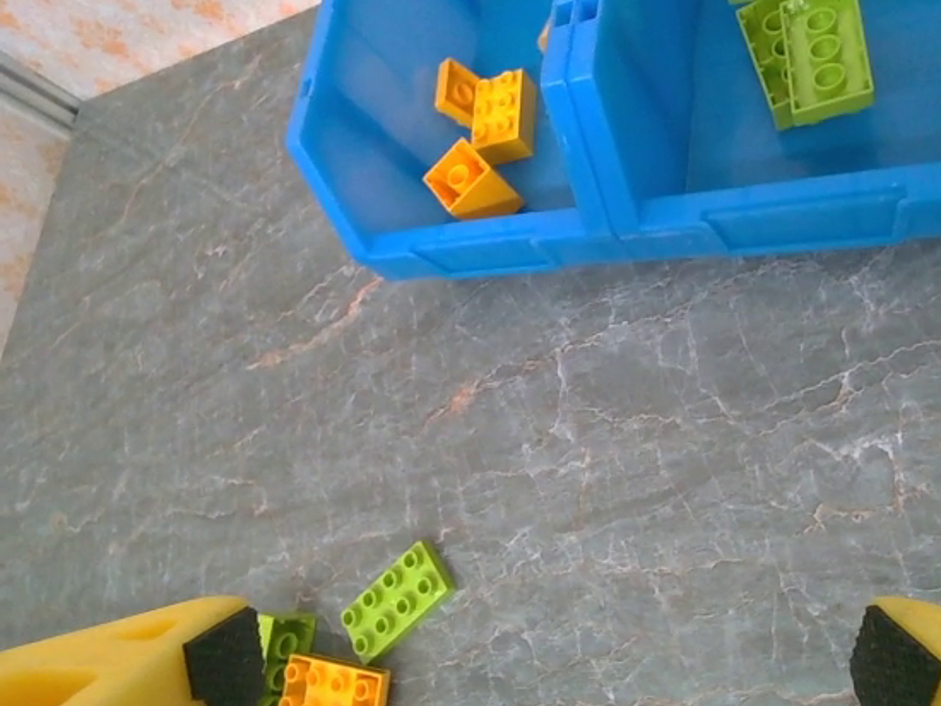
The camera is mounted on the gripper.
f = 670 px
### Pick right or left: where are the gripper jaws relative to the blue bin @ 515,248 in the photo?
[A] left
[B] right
B

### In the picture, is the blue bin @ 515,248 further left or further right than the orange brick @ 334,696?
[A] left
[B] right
B

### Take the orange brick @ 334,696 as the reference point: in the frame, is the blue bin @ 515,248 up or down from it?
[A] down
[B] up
B

